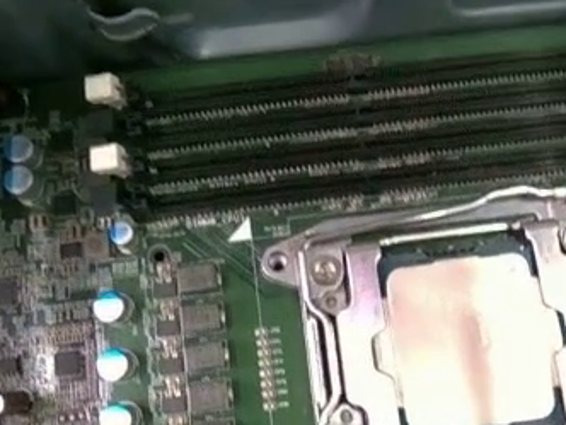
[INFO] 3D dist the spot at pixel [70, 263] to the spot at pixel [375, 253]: 8.3 centimetres
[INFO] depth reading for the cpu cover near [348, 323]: 17.6 centimetres
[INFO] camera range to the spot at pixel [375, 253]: 17.9 centimetres
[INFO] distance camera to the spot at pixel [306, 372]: 17.8 centimetres
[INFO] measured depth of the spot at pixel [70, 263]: 18.8 centimetres
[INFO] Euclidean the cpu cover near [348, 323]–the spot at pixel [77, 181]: 8.6 centimetres
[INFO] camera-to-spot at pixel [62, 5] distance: 17.3 centimetres
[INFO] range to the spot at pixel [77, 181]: 19.4 centimetres
